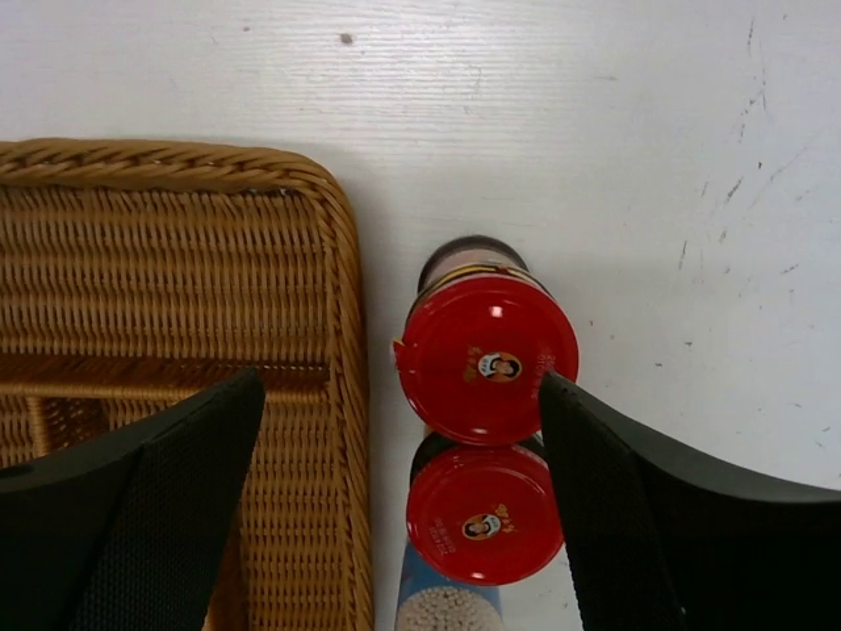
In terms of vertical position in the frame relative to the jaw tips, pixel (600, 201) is further up.
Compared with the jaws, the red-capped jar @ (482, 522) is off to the right.
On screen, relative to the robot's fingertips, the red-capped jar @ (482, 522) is lower.
